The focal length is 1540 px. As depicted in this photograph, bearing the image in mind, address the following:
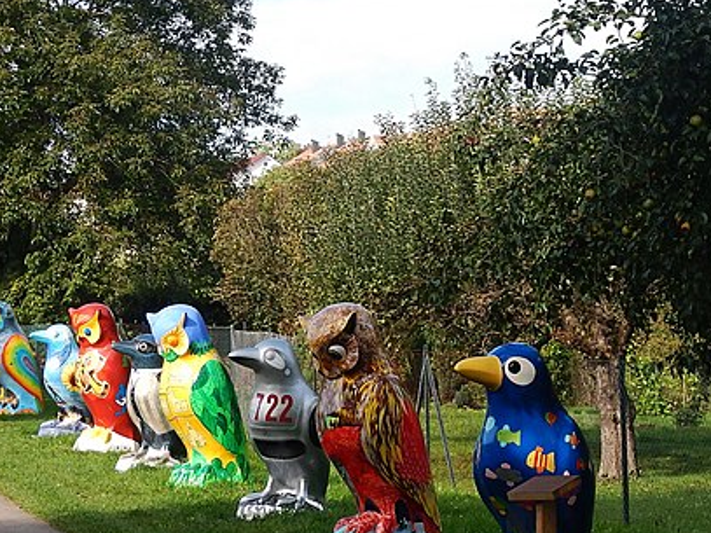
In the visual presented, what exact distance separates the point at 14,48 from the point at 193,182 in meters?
4.69

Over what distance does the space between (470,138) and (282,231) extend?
10.8m

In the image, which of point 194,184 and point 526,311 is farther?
point 194,184

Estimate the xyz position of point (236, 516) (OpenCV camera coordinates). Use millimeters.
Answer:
(-1092, 2299, 14136)

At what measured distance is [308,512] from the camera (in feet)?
45.5

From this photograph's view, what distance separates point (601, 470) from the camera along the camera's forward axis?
2039cm

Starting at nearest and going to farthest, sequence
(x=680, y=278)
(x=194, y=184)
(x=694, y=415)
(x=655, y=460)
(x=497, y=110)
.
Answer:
(x=680, y=278) → (x=497, y=110) → (x=655, y=460) → (x=694, y=415) → (x=194, y=184)

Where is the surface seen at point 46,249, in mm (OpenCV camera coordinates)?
(-6693, -380, 33133)

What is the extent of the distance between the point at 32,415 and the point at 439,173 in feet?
33.7

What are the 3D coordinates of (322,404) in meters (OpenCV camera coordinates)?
(-0.27, 1.10, 12.30)

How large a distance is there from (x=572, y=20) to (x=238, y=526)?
623 cm

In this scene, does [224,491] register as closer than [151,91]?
Yes

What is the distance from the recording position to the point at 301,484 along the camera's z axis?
46.1ft

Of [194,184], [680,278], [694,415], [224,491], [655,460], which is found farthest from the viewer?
[194,184]

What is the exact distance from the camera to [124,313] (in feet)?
120

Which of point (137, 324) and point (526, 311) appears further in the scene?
point (137, 324)

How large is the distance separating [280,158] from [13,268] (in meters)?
18.6

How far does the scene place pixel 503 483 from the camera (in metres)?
9.78

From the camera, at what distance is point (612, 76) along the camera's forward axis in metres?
8.73

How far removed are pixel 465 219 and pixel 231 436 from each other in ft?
14.2

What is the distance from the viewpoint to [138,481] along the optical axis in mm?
17270

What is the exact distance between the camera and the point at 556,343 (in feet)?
69.5

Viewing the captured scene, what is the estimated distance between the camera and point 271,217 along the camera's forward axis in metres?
29.3
